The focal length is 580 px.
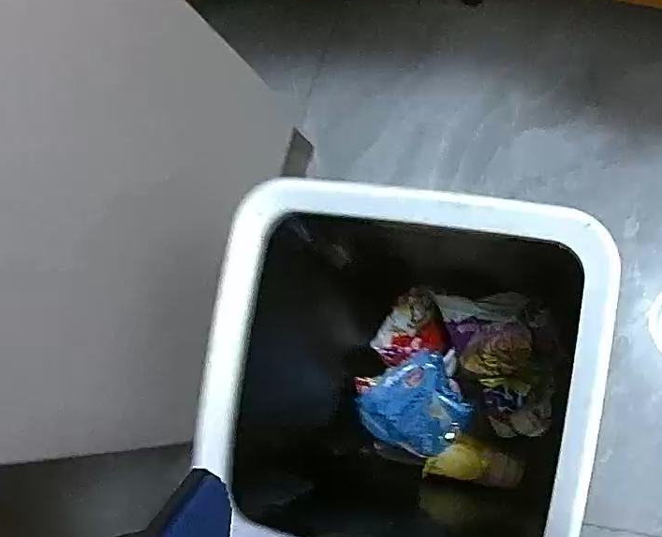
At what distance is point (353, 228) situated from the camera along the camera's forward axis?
0.328 metres

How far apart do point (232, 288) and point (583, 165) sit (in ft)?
1.305

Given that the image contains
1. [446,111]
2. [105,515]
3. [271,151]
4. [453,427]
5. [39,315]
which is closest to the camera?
[39,315]

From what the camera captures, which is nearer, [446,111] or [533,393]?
[533,393]

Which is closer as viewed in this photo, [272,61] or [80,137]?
[80,137]

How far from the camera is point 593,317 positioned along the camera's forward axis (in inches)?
9.52

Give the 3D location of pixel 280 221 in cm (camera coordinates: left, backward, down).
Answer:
(2.9, -32.2, -2.6)

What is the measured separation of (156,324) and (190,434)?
12.3 centimetres

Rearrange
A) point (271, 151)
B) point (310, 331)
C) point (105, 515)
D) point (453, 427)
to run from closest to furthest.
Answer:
point (310, 331) → point (453, 427) → point (271, 151) → point (105, 515)

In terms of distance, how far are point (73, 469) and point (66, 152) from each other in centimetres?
54.9

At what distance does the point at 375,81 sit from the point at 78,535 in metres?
0.710

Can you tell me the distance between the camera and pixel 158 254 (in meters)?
0.422

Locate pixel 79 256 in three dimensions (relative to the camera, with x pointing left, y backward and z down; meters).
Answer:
(0.164, -0.348, -0.010)

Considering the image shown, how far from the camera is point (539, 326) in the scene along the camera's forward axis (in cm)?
42.6

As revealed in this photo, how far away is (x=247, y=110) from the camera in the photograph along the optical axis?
0.489m

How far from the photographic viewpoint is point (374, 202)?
29.3 centimetres

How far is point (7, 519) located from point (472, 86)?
2.988 feet

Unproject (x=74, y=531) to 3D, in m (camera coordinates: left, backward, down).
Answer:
(0.381, -0.693, 0.350)

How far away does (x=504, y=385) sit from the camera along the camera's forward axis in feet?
1.470

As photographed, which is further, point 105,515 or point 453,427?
point 105,515

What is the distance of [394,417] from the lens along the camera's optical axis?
45.5 centimetres

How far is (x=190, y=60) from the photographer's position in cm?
40.5

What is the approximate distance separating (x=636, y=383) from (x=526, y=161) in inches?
9.88
